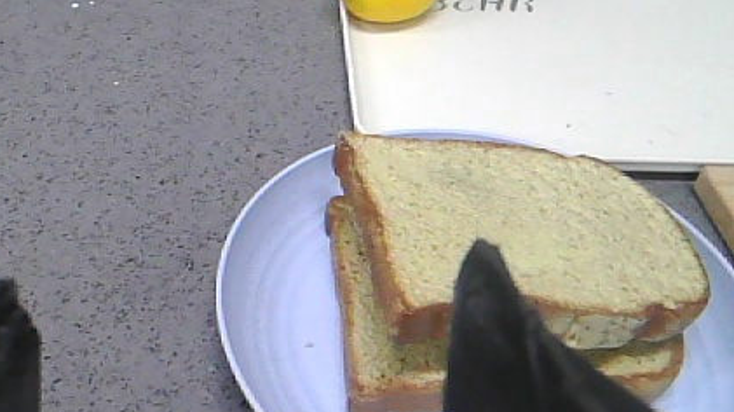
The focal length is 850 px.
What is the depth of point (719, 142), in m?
0.490
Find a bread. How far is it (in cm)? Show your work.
Location: (611, 271)
Opposite edges: (364, 237), (693, 247)
Apparent size = √((693 - 364)² + (247 - 237)²) = 329 px
True size ≈ 14.1 cm
Depth = focal length × true size / apparent size = 850 × 14.1 / 329 = 36.4 cm
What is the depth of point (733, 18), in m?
0.603
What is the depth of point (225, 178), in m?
0.457
